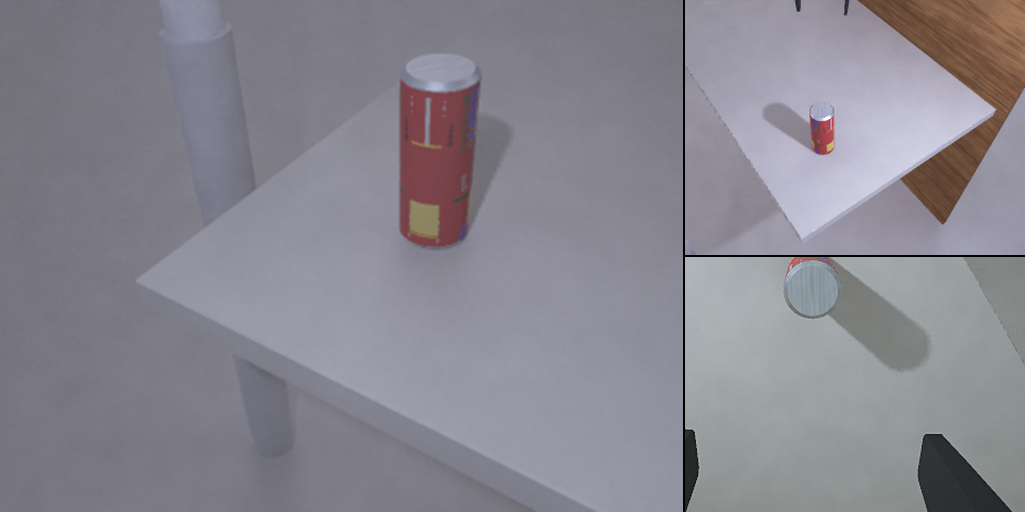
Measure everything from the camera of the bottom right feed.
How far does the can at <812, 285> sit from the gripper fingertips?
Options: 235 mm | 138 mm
235 mm
